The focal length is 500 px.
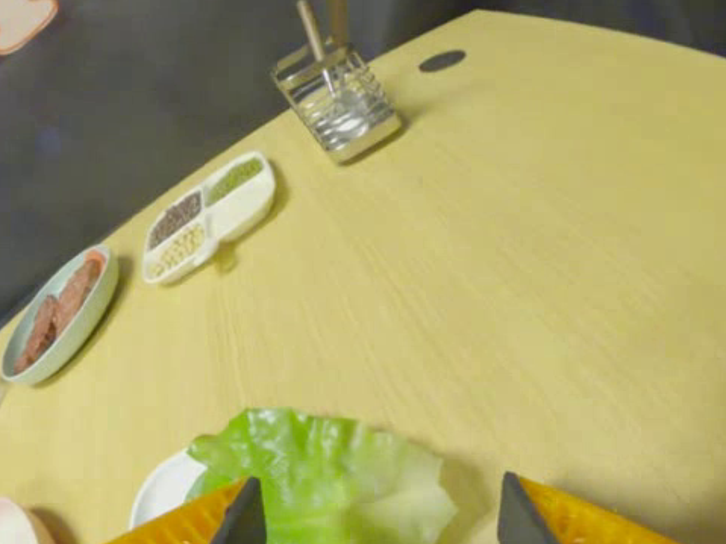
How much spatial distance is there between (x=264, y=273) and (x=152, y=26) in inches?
21.18

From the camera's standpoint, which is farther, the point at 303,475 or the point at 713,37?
the point at 713,37

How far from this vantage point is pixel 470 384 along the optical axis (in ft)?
0.682

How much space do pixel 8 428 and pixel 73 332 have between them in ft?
0.555

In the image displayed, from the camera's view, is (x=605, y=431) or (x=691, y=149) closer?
(x=605, y=431)

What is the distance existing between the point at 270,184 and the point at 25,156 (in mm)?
535

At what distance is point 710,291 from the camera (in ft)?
0.563

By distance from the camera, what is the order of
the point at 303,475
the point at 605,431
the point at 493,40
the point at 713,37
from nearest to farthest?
the point at 605,431, the point at 303,475, the point at 493,40, the point at 713,37

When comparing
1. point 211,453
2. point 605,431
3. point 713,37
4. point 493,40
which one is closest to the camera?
point 605,431

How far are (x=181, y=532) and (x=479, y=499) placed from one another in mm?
110

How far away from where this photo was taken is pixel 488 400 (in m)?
0.196

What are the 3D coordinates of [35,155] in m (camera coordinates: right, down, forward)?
(-0.539, -0.225, 0.667)

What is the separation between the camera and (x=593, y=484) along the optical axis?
145 mm

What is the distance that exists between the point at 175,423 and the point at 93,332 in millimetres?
234

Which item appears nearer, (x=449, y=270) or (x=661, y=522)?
(x=661, y=522)

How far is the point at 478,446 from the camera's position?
0.598 ft

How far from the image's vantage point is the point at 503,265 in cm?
25.0

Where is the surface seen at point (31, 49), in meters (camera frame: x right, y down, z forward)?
(-0.515, -0.398, 0.561)

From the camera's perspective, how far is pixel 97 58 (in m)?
0.611

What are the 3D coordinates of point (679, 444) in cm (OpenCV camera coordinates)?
(11.0, 6.8, 13.7)

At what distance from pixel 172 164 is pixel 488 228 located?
2.069 ft

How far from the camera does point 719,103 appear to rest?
24.5 centimetres

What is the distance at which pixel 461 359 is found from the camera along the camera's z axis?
22.0 cm
